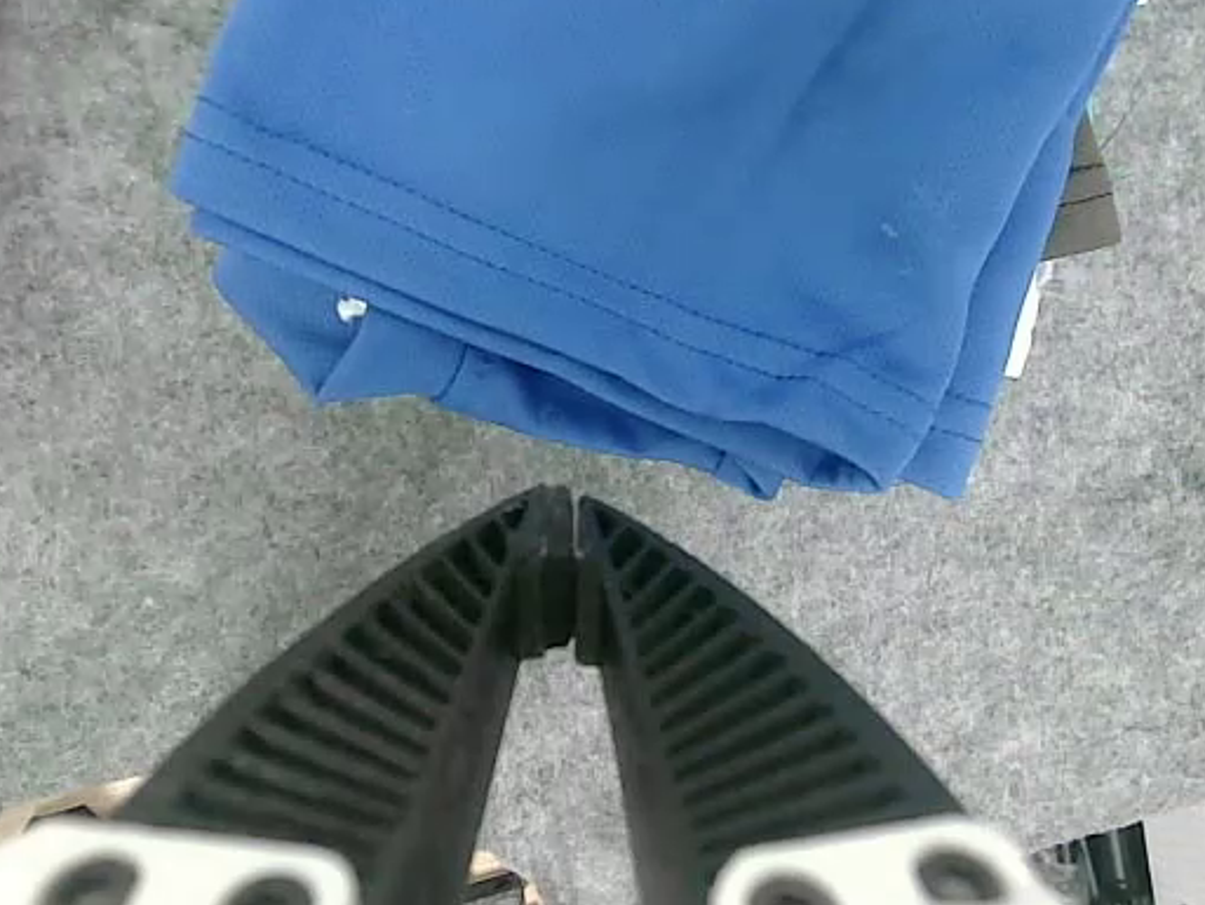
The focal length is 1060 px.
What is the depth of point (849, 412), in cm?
18.3
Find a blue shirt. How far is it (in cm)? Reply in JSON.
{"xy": [715, 137], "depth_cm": 19.4}
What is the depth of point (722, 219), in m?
0.19
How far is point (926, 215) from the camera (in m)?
0.19
